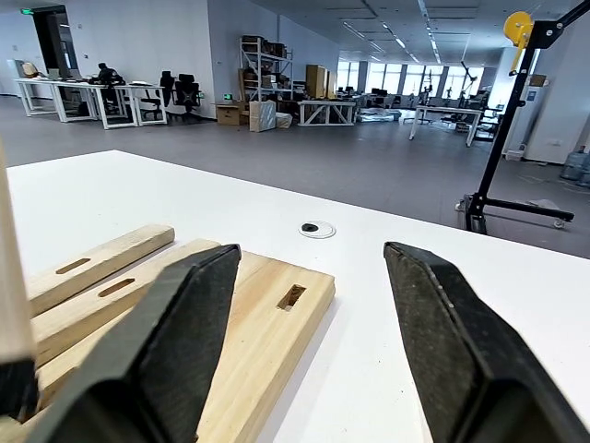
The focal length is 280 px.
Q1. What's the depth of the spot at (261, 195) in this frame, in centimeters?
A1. roughly 54.6 cm

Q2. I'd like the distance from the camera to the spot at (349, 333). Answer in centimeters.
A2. roughly 24.6 cm

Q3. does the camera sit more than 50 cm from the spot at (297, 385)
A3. no

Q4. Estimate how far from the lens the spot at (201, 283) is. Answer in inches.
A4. roughly 2.8 in

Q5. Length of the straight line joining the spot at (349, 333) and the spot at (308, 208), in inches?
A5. roughly 11.5 in

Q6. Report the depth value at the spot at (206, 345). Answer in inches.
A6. roughly 2.9 in

